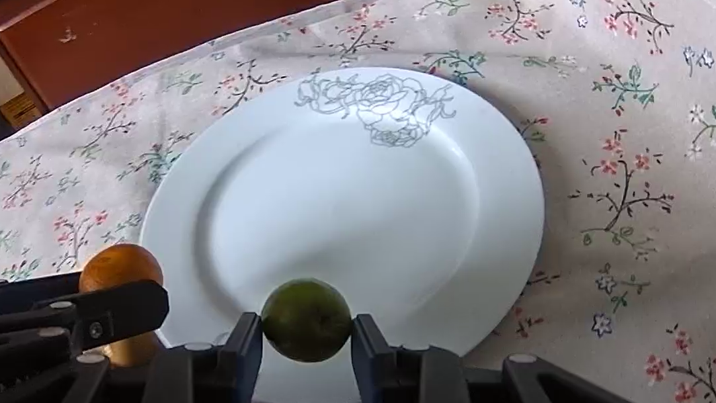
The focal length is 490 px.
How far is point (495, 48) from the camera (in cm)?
29.5
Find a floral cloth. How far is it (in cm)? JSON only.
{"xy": [679, 133], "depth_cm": 20.4}
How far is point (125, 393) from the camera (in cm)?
8.5
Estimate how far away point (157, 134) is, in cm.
33.9
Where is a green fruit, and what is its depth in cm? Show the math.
Pixel: (305, 315)
Edges: (306, 279), (306, 361)
Size in the image = 361 - 279 = 82 px
Real size ~ 2.4 cm
Depth = focal length * real size / size in the image = 490 * 2.4 / 82 = 14.3 cm
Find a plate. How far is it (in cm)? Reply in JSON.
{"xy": [393, 186], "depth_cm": 24.3}
